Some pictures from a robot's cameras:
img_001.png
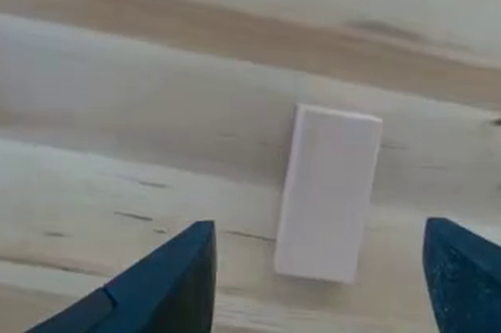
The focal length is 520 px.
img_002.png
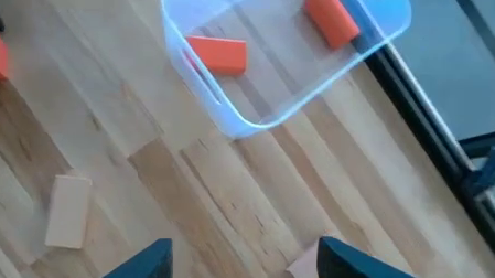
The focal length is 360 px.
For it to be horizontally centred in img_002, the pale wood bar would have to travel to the right.
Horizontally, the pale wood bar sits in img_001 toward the right.
